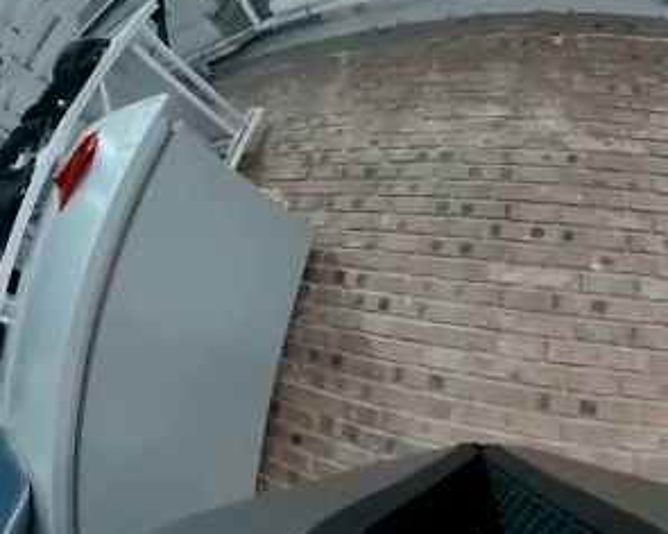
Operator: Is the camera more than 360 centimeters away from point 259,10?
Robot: no
